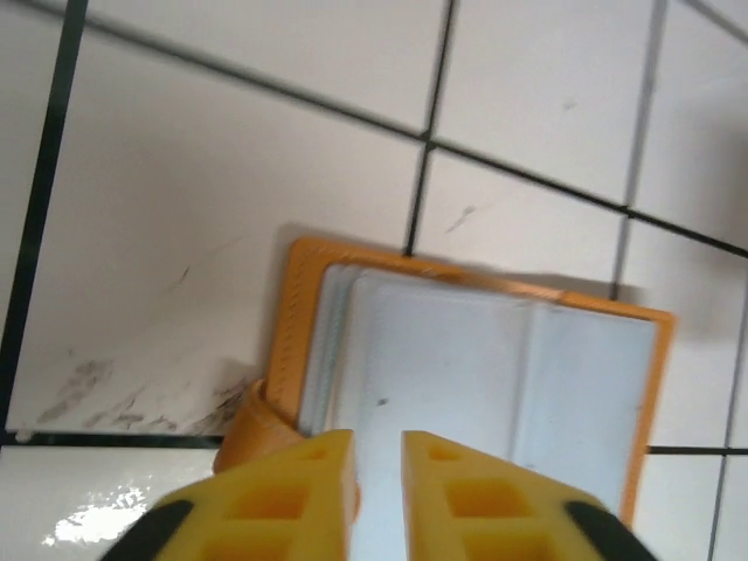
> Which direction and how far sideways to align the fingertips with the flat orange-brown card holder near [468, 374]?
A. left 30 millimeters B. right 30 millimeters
B
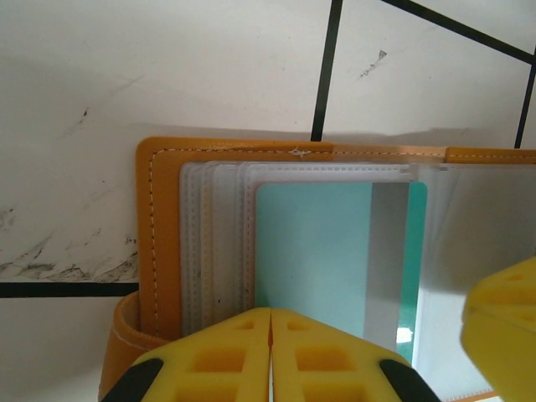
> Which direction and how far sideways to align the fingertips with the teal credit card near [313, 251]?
right 12 millimeters
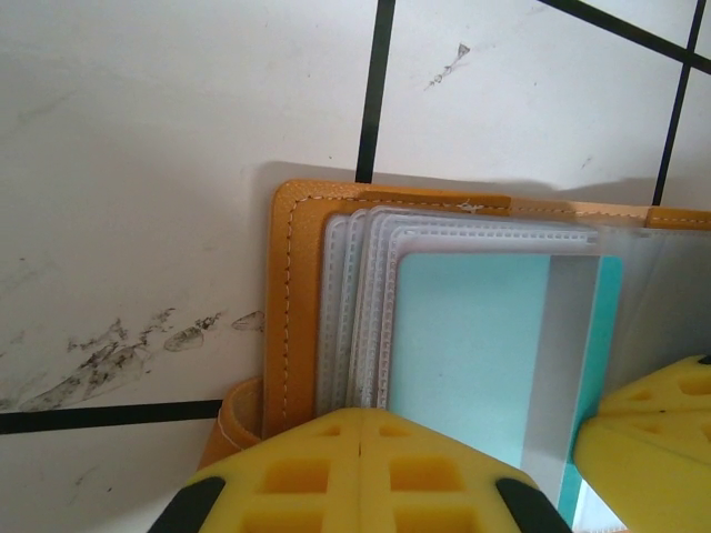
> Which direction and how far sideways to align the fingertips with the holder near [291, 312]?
left 14 millimeters
